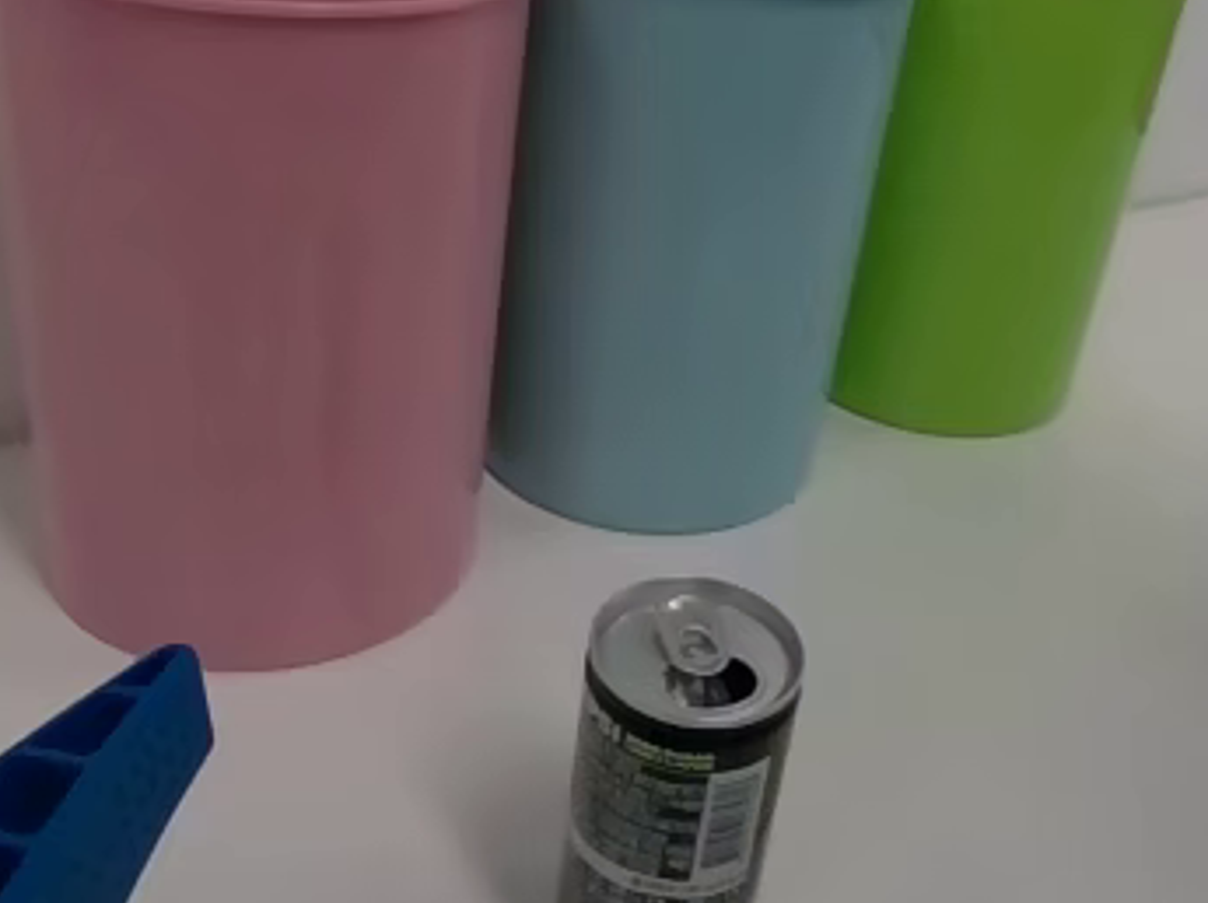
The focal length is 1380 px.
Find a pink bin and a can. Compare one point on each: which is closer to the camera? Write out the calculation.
Pink bin: pixel (257, 215), depth ≈ 37.9 cm
Can: pixel (684, 736), depth ≈ 31.1 cm
Depths: 31.1 < 37.9
Answer: can
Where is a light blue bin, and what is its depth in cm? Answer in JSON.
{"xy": [702, 134], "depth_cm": 47.0}
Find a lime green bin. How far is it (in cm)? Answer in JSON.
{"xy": [1027, 89], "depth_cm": 56.8}
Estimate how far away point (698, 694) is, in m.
0.320
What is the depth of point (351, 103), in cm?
37.2
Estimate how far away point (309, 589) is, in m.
0.442
